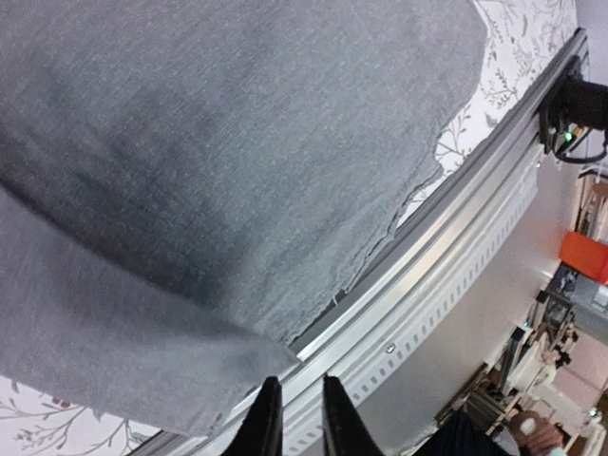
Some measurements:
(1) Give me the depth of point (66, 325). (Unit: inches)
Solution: Roughly 4 in
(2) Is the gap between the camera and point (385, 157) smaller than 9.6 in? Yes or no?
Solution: Yes
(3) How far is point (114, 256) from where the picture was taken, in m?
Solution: Roughly 0.11 m
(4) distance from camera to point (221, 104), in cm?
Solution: Roughly 12 cm
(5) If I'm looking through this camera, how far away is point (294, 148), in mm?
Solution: Roughly 139 mm
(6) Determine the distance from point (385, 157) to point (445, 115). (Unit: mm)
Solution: Roughly 63 mm
